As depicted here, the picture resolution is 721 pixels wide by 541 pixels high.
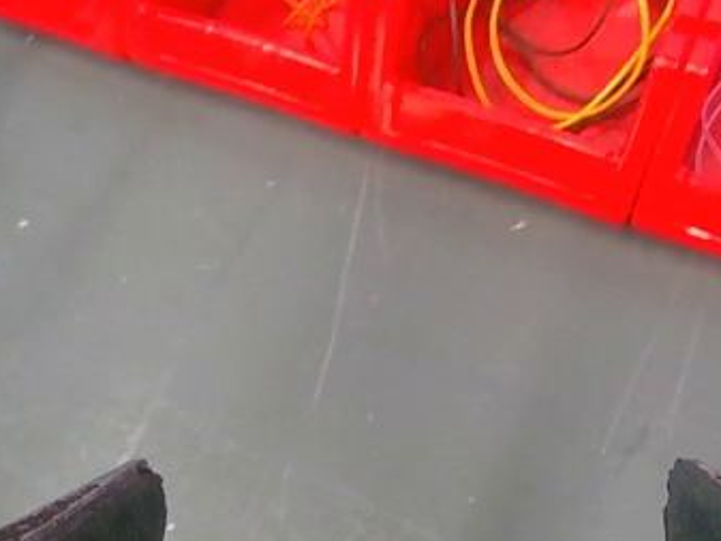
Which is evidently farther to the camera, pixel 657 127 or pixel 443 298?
pixel 443 298

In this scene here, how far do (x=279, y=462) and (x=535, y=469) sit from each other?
108 millimetres

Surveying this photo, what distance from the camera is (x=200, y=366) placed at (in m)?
0.376

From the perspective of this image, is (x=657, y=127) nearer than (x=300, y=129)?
Yes

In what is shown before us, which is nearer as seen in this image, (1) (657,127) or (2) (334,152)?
(1) (657,127)

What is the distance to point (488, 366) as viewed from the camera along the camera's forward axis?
349 mm

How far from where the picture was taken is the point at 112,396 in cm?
37.9

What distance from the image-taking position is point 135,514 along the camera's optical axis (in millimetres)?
134

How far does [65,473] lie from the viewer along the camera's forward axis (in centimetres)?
36.9

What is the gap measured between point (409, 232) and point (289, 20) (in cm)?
12.9

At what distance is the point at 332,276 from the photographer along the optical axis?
38.0cm

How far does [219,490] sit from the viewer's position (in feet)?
1.156

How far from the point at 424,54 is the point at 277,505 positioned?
203 mm

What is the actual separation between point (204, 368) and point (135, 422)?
3.8cm

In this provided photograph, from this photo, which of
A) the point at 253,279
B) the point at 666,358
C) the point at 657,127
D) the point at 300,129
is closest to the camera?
the point at 657,127

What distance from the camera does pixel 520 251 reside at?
36.6cm

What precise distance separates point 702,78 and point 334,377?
0.187m

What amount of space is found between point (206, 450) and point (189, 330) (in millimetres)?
56

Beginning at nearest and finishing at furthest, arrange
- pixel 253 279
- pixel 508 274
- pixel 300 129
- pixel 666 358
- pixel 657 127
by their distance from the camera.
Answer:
pixel 657 127 < pixel 666 358 < pixel 508 274 < pixel 253 279 < pixel 300 129

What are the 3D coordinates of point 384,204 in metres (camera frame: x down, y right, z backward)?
(-0.029, 0.011, -0.388)

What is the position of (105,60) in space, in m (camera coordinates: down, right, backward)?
(-0.105, -0.128, -0.451)

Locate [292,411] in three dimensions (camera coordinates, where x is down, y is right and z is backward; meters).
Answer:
(0.061, -0.029, -0.359)

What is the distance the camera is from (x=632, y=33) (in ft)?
1.283
